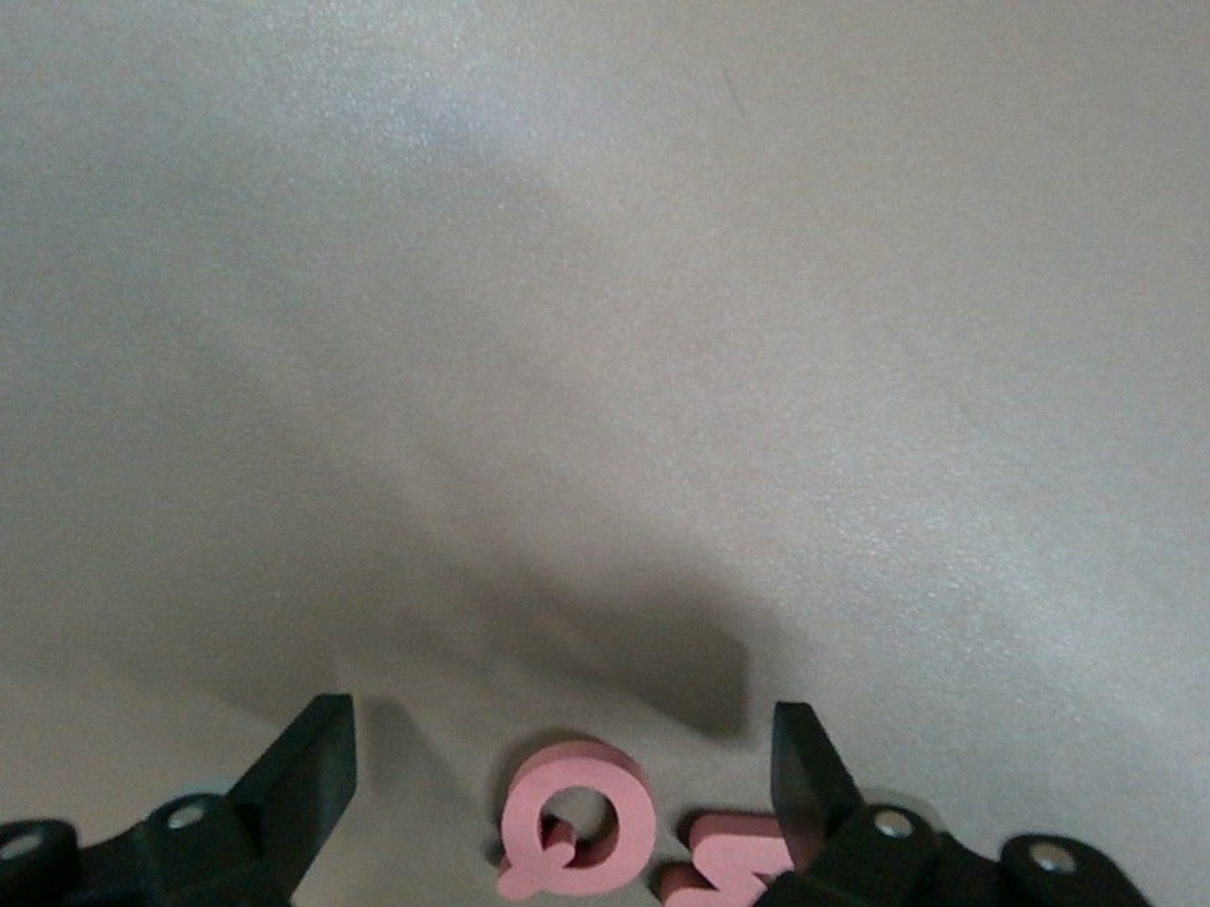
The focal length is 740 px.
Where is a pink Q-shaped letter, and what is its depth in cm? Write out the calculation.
Pixel: (549, 860)
Endpoints: (503, 821), (655, 821)
Apparent size = 655 − 503 = 152 px
Physical size ≈ 3.2 cm
Distance = focal length × physical size ÷ apparent size = 740 × 3.2 ÷ 152 = 15.6 cm
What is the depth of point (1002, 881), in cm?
9.8
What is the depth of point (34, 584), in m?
0.150
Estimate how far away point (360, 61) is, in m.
0.138
